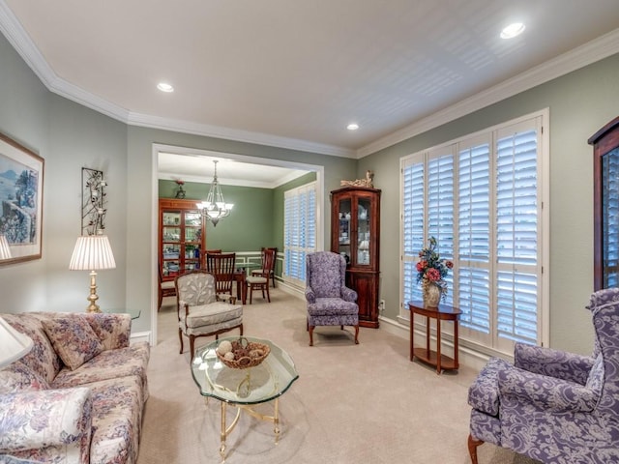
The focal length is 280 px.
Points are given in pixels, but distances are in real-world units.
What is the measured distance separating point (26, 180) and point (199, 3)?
1920 millimetres

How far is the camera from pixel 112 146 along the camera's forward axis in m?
3.28

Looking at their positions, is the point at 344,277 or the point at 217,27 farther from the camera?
the point at 344,277

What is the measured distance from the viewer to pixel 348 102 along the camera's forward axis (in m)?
3.14

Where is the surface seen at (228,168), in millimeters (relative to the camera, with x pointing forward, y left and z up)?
(6234, 1769, 1388)

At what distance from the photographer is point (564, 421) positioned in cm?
136

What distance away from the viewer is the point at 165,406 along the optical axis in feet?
7.42

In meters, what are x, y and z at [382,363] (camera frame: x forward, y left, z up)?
(3.08, -0.79, -1.43)

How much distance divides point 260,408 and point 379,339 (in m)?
2.07

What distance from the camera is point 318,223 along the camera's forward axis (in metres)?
4.70

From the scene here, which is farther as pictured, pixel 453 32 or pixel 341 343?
pixel 341 343

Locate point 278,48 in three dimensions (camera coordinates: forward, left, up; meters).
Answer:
(2.22, 0.25, 1.43)

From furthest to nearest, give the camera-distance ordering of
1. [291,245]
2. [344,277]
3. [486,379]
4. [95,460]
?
1. [291,245]
2. [344,277]
3. [486,379]
4. [95,460]

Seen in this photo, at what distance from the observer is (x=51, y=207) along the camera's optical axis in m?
2.76

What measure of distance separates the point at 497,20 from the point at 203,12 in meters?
1.96

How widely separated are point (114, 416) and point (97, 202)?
247 cm

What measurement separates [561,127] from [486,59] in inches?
33.3

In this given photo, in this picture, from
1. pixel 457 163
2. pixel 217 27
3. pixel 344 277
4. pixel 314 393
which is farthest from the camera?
pixel 344 277

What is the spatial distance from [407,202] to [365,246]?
3.14 feet

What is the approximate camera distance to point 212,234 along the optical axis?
7.36m

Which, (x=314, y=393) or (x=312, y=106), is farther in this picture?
(x=312, y=106)

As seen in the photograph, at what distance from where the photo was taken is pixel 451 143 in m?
3.28

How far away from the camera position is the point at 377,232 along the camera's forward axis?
434 cm
